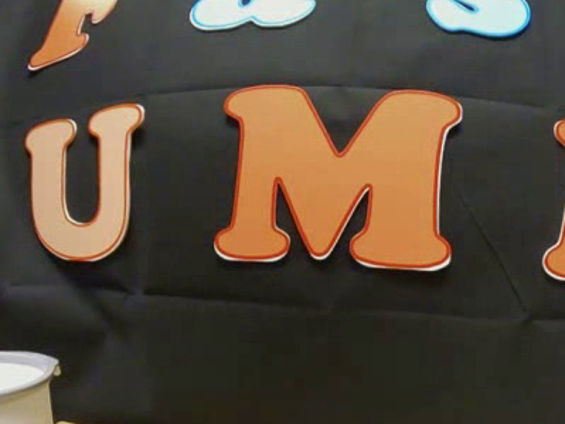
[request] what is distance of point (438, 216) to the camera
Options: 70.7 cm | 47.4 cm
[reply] 70.7 cm
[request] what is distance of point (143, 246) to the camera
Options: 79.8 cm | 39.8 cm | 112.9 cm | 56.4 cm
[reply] 79.8 cm
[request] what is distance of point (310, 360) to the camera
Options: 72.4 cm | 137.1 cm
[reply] 72.4 cm
